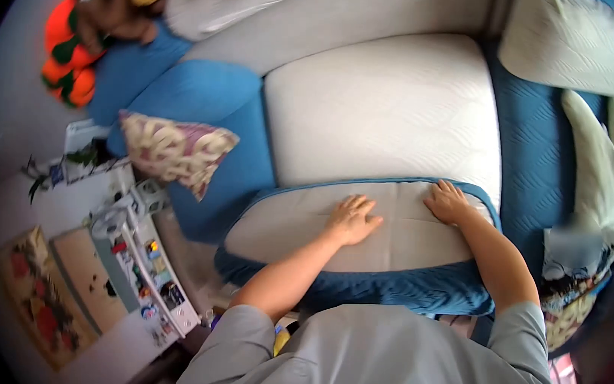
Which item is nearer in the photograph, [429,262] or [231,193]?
[429,262]

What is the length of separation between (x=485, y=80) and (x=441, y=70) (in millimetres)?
164

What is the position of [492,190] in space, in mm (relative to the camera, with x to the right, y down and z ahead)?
(608, -4, 588)

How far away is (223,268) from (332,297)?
0.35 meters

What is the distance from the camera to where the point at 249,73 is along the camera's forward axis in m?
0.71

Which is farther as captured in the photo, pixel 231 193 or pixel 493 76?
pixel 231 193

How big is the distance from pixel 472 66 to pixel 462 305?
68.0 cm

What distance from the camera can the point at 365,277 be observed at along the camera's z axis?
40.5 cm

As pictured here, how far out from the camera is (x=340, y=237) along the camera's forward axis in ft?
1.42

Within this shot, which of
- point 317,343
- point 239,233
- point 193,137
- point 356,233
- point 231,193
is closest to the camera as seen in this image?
point 317,343

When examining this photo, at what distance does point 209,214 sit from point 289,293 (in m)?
0.82

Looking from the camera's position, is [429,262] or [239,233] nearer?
[429,262]

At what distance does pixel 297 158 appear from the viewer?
2.540 ft

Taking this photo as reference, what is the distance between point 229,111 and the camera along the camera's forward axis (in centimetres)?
79.1

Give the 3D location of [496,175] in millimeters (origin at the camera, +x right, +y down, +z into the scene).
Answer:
(620, -54, 576)

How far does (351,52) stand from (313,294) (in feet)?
2.32

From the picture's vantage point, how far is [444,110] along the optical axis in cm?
56.6

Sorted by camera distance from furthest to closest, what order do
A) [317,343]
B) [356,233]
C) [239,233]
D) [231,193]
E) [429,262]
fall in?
[231,193] → [239,233] → [356,233] → [429,262] → [317,343]

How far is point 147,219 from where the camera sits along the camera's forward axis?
2200mm

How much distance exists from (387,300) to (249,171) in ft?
2.25

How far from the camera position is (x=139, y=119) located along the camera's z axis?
59.5cm

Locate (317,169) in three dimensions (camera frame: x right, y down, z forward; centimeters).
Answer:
(3.3, -7.0, 73.4)

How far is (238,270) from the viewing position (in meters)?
0.57
